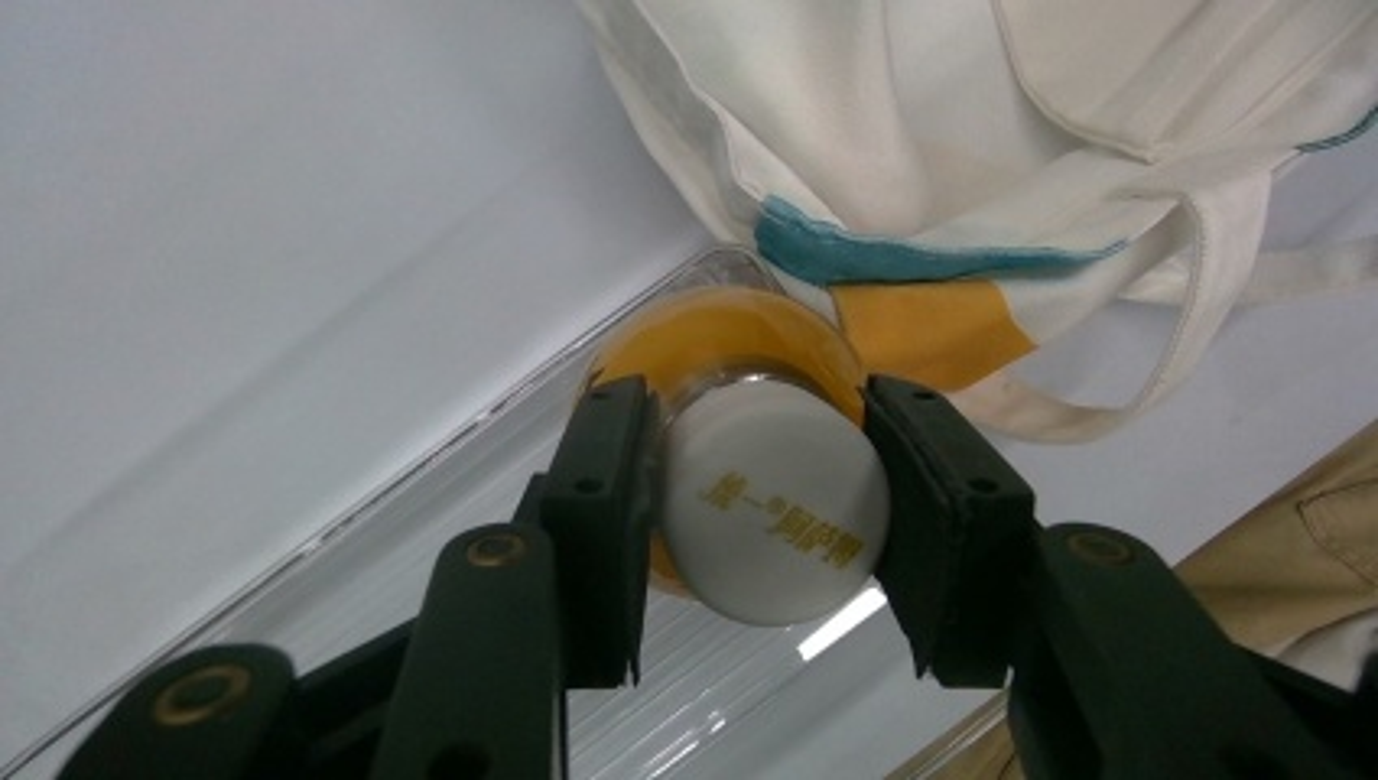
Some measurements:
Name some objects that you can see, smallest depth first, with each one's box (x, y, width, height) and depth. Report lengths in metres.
1. clear plastic tray: [6, 250, 820, 530], 0.255 m
2. white canvas bag: [582, 0, 796, 442], 0.257 m

